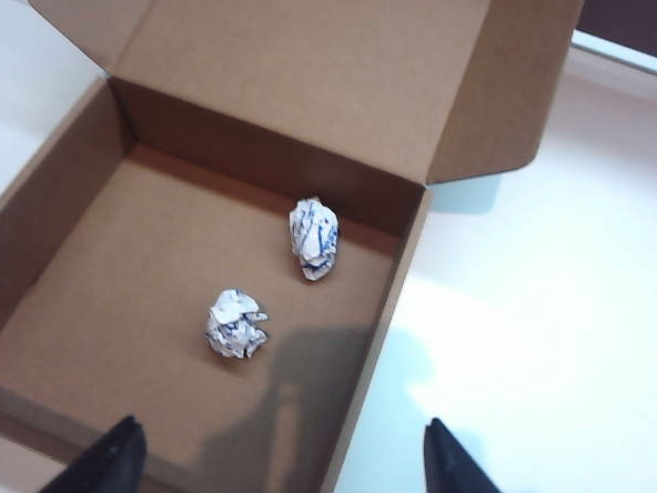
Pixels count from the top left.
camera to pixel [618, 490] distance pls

About 11 inches.

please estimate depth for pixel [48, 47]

About 15 inches.

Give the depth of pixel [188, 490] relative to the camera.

About 10 inches.

